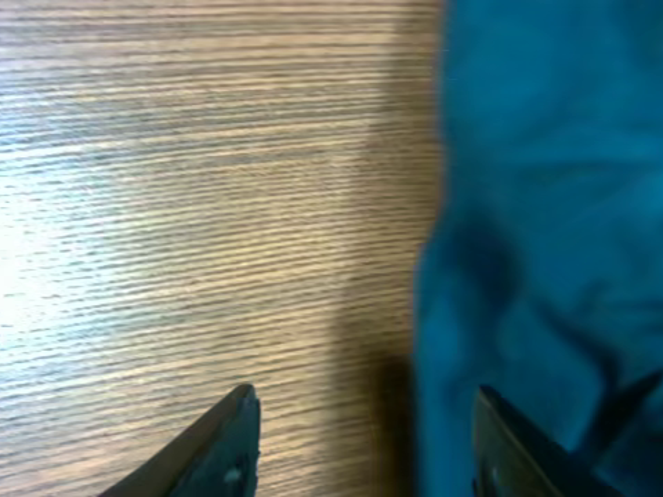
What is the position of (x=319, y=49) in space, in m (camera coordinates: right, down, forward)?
(-0.004, -0.067, 0.151)

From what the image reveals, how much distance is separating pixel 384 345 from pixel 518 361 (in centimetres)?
5.2

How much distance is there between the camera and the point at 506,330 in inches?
6.33

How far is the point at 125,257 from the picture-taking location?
0.470 feet

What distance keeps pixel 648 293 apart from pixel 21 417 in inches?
8.75

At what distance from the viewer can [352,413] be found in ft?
0.511

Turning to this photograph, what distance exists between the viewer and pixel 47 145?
13.9cm

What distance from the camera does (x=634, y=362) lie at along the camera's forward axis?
16.7 cm

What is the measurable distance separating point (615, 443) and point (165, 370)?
0.559 feet

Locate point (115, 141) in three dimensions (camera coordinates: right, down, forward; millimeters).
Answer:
(-66, -33, 142)

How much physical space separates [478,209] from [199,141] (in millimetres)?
98

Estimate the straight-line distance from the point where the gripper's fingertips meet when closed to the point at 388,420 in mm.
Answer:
70

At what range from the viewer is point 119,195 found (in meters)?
0.143

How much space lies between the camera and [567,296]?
0.163 metres

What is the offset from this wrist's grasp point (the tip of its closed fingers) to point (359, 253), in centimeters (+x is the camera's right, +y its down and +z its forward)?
(0.3, -3.2, 6.0)

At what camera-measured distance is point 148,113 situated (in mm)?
144

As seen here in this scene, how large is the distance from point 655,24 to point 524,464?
191mm

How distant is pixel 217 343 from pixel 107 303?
3.5 cm

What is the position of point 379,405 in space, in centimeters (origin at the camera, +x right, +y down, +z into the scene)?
(1.7, 5.5, 15.7)

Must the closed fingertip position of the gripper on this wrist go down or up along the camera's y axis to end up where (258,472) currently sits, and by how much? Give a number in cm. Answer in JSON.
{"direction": "down", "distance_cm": 4.1}

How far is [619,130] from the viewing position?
166mm

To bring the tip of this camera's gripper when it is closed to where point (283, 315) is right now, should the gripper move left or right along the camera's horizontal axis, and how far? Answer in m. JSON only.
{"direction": "left", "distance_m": 0.023}
